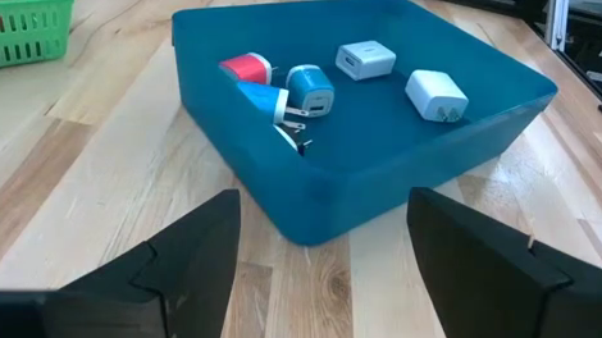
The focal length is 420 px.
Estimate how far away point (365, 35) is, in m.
0.430
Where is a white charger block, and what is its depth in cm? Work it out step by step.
Location: (438, 99)
Endpoints: (418, 111), (452, 82)
Apparent span = √((452 - 418)² + (111 - 82)²) = 45 px
True span ≈ 4.2 cm
Distance = focal length × true span / apparent span = 420 × 4.2 / 45 = 39.2 cm
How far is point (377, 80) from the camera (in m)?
0.420
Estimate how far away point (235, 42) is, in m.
0.338
